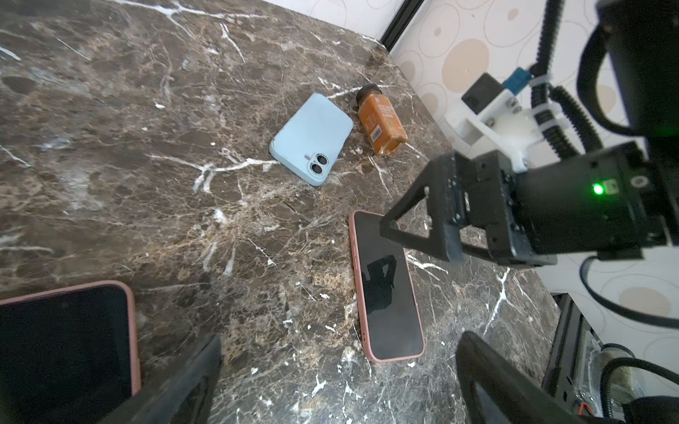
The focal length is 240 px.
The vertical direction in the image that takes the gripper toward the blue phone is up.
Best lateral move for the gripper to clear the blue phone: right.
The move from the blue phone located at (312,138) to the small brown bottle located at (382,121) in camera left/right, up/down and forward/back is 0.100 meters right, 0.039 meters up and 0.051 meters forward.
